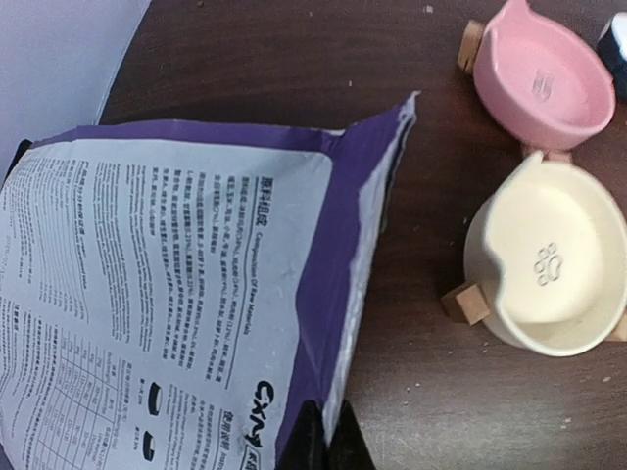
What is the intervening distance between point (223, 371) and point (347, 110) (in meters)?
0.22

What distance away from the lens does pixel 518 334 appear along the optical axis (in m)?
0.16

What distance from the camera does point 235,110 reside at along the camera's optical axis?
0.899 feet

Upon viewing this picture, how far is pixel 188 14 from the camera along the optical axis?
316mm

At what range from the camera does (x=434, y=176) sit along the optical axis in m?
0.24

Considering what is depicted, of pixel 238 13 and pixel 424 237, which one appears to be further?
pixel 238 13

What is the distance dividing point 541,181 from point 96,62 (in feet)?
1.63

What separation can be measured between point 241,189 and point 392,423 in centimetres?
19.0

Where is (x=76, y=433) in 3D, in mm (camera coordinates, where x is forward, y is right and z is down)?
(173, -185, 142)

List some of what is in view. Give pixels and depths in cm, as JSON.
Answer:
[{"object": "pink cat-ear bowl", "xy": [544, 73], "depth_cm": 22.1}]

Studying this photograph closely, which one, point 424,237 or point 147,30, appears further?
point 147,30

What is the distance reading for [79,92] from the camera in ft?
0.99

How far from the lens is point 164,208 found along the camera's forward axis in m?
0.19

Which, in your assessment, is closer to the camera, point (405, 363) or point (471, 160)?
point (405, 363)

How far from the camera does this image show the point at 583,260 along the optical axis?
7.39 inches

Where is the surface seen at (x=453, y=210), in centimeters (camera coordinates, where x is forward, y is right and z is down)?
(23.6, 9.9, -2.6)

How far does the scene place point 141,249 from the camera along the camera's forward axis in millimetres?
200

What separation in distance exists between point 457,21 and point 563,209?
0.23m
